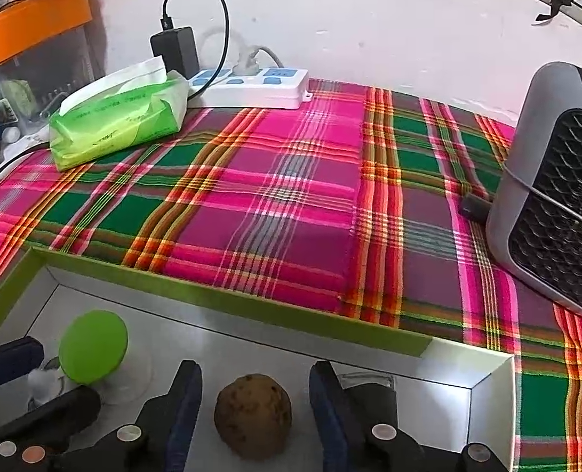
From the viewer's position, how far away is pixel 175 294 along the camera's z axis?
0.130 metres

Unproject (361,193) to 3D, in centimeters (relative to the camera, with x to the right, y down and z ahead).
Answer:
(4.9, -3.0, 22.2)

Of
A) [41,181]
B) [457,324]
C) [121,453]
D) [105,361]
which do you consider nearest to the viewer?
[121,453]

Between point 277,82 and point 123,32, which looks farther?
point 123,32

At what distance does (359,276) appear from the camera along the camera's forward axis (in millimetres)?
170

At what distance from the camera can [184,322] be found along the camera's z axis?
145 millimetres

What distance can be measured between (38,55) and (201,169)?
0.386m

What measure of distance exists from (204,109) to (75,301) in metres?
0.255

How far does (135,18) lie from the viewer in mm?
404

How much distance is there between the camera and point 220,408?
10.1 cm

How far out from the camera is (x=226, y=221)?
0.199 metres

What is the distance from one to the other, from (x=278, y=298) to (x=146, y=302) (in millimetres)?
65

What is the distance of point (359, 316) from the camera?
0.498ft

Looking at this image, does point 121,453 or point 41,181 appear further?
point 41,181

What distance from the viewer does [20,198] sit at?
23.8 cm

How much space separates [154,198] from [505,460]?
0.246 metres

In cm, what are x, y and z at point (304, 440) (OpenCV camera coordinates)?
(0.7, 7.9, 11.0)

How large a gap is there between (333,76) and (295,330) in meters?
0.391

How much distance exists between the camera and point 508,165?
0.148 meters

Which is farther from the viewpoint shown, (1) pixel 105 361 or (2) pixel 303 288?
(2) pixel 303 288

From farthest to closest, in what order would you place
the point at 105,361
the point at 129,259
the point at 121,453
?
the point at 129,259 > the point at 105,361 > the point at 121,453

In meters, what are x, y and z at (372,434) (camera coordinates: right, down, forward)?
(0.023, 0.051, 0.073)

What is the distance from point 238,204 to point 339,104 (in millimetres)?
201
